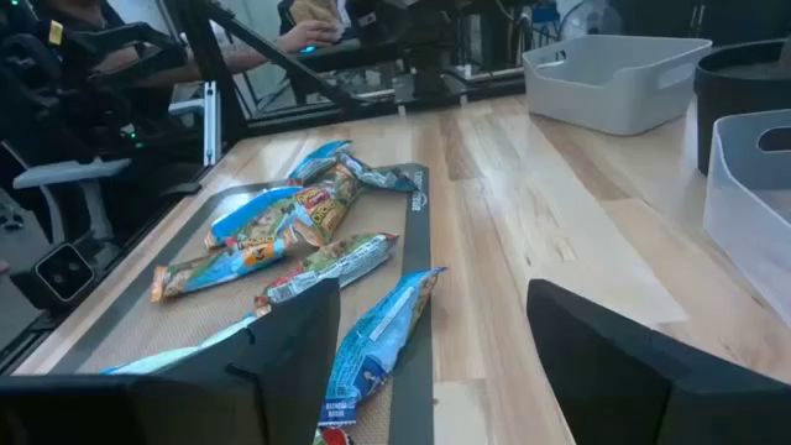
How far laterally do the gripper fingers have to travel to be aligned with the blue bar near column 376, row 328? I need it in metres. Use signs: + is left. 0.024
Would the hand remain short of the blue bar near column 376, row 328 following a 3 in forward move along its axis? Yep.
